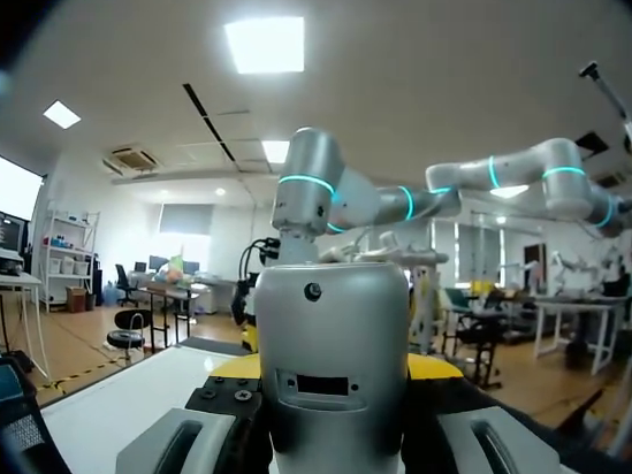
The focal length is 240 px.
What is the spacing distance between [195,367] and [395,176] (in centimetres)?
383.6

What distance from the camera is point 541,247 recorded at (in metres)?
3.590

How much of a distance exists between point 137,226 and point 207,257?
1985 mm

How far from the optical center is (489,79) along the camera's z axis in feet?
4.431

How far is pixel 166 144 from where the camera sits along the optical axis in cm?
287.0

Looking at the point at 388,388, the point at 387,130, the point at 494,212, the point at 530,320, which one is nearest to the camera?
the point at 388,388

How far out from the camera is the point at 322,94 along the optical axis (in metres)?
2.063

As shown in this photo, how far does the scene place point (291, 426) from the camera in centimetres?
6.3

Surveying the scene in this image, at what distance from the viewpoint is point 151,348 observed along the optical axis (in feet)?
5.500

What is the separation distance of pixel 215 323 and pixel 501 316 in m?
4.191

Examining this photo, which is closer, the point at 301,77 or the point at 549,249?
the point at 301,77

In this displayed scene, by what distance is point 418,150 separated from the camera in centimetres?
282.9

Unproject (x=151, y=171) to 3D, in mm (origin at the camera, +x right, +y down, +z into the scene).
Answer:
(-3144, -1262, 3746)

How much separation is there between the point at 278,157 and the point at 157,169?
7.812 feet

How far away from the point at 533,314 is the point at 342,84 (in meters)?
5.013

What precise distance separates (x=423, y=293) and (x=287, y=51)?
2.416m

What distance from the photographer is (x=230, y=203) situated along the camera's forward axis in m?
5.048

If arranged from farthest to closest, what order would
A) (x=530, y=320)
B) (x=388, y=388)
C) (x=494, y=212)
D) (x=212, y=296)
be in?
1. (x=212, y=296)
2. (x=494, y=212)
3. (x=530, y=320)
4. (x=388, y=388)

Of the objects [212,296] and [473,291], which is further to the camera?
[212,296]

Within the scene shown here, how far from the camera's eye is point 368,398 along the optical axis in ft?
0.200

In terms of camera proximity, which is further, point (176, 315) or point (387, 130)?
point (387, 130)

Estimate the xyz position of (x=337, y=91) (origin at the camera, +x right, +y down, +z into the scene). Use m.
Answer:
(0.171, -1.372, 1.994)

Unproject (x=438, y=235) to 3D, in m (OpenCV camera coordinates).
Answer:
(2.410, -0.057, 4.418)
